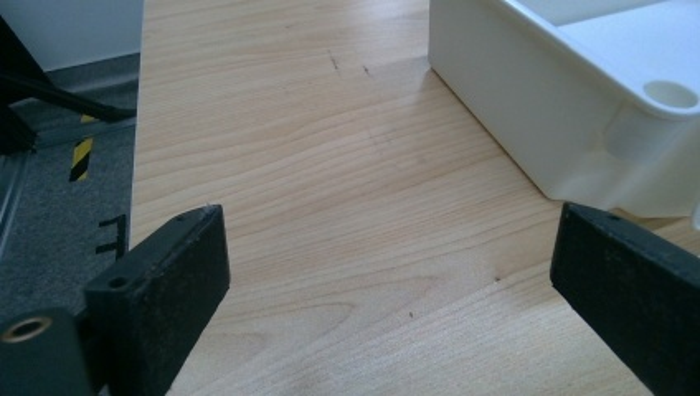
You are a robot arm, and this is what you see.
Need the closer of the point at column 47, row 200 and the point at column 481, row 296 to the camera. point at column 481, row 296
how far away is the point at column 644, row 104 from the camera in this shot
Give it in cm. Digits only. 11.4
I need to know: is the point at column 626, row 42 nearer the camera than the point at column 497, row 348 is? No
Tell me if the point at column 355, row 88 is nearer to the camera than 20 centimetres. No
At what distance from the camera does the point at column 545, row 80 appear? Give it in cm. Digits only. 15.7
Length of the straight line joining the point at column 481, row 296 and the point at column 545, row 80? Give it in cm. Digits only. 10.0
